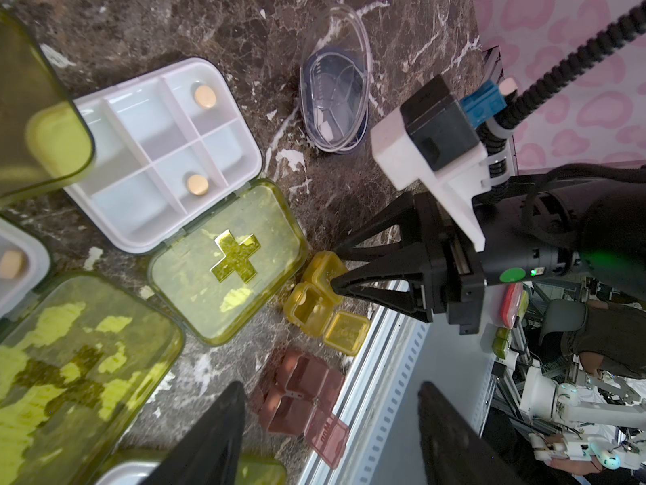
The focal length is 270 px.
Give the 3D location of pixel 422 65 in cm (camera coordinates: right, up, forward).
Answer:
(12.0, 20.1, 32.4)

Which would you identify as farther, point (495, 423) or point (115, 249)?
point (495, 423)

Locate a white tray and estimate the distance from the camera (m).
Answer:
(163, 154), 0.141 m

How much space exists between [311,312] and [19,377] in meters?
0.162

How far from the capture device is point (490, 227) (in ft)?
0.582

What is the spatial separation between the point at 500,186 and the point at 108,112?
210 millimetres

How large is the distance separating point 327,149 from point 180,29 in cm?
11.2

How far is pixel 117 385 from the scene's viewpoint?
15.2 cm

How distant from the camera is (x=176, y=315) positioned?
0.168 meters

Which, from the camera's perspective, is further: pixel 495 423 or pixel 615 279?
pixel 495 423

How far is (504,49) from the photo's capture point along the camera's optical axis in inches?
19.17

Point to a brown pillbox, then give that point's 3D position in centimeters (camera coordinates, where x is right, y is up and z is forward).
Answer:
[300,391], at (-1.8, -11.0, 21.7)

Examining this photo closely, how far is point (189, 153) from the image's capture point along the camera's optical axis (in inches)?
5.89

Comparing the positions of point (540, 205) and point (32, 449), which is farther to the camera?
point (540, 205)

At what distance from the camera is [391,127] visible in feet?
0.451

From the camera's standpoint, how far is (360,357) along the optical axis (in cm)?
30.1

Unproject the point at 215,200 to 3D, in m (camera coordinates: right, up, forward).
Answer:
(-0.064, 0.023, 0.163)

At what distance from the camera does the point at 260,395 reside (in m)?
0.216

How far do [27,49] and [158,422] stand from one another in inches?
7.28
